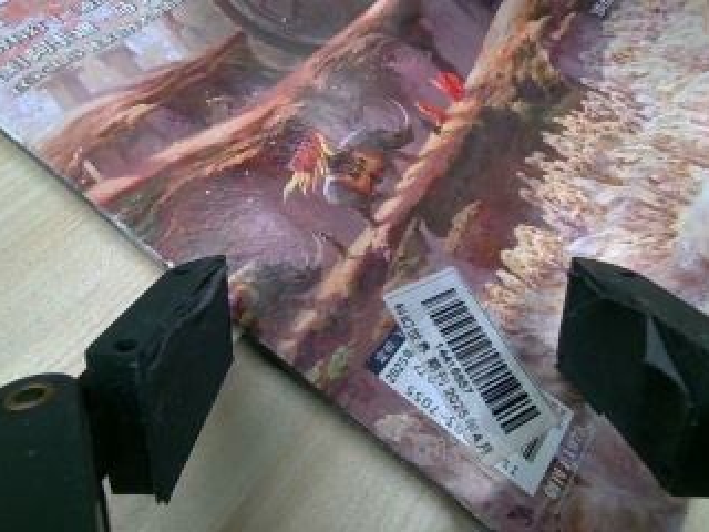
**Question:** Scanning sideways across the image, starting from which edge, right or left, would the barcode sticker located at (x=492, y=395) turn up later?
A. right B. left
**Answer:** B

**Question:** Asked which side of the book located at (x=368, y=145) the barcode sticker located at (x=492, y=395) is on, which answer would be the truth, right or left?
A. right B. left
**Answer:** A

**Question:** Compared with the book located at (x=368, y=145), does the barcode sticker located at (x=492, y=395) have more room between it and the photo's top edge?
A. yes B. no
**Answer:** A

